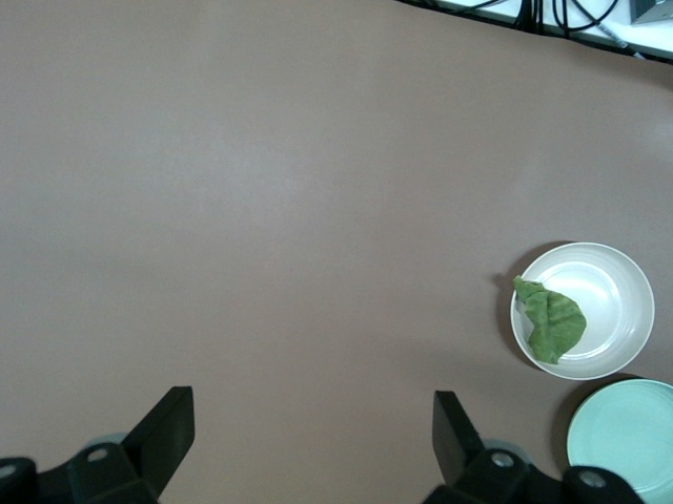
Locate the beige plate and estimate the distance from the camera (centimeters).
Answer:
(615, 305), 58.7 centimeters

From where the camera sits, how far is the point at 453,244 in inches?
23.74

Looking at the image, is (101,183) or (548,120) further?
(101,183)

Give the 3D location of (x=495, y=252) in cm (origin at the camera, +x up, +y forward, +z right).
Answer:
(0.6, 60.0, 23.0)

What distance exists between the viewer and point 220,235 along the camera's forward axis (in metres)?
0.620

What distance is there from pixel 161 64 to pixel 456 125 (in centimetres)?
45.3

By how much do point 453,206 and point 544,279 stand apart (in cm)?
16.9

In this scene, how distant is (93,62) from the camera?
0.617 m

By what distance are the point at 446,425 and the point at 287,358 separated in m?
0.517

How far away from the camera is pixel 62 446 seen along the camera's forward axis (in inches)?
25.55

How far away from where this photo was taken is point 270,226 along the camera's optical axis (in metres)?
0.616

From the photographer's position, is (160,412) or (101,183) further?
(101,183)

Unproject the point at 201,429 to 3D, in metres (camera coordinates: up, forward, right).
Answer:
(-0.272, 0.635, -0.217)

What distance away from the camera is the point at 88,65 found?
61.8 cm

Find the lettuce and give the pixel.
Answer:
(551, 322)

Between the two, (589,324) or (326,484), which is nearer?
(589,324)

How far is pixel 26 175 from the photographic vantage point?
63.2cm

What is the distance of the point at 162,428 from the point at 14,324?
2.294 ft

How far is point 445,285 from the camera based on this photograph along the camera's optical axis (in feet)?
1.989
